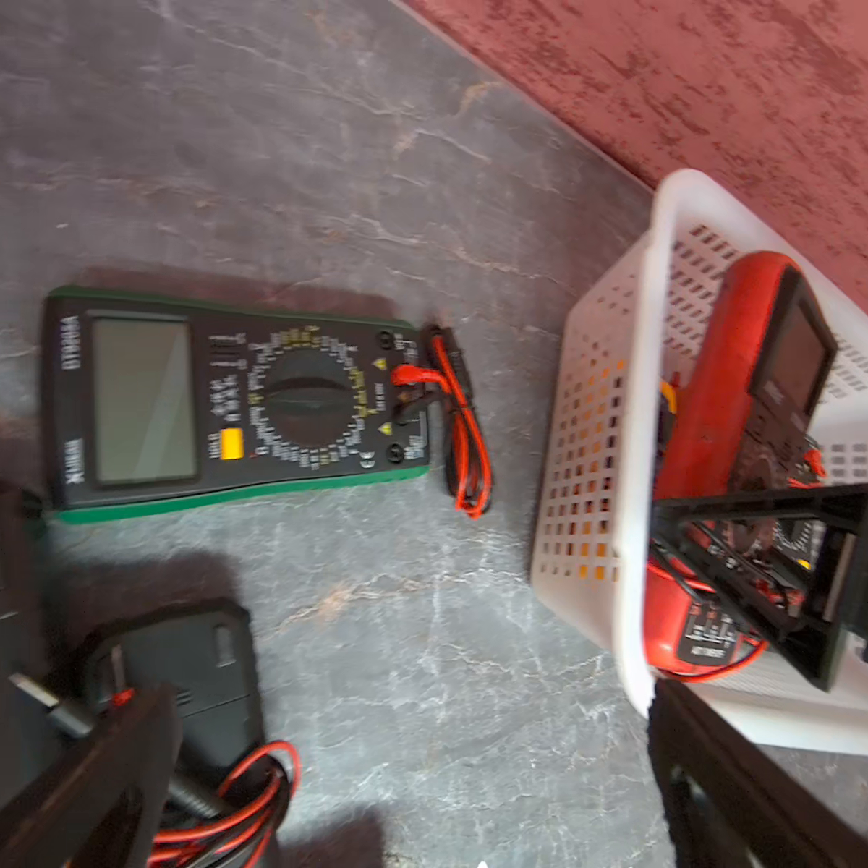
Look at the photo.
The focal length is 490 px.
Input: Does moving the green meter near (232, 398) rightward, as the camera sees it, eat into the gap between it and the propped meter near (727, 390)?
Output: Yes.
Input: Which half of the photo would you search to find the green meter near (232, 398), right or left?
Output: Left.
